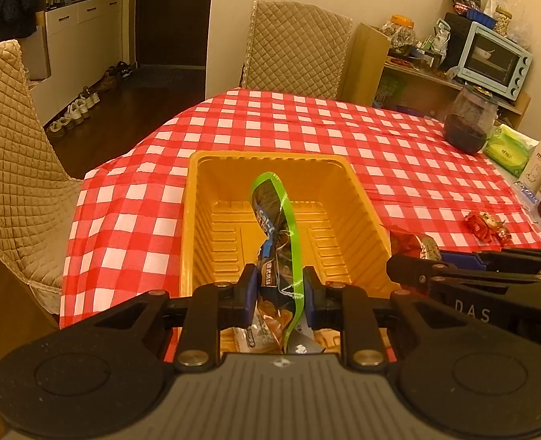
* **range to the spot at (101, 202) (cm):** 39.2
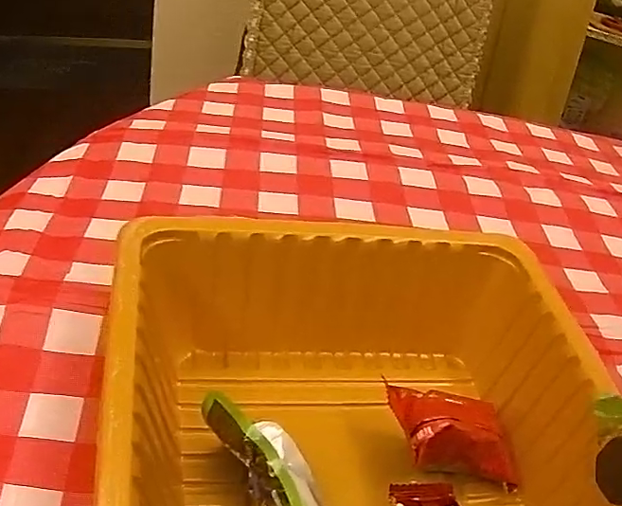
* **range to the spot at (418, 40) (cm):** 126.8
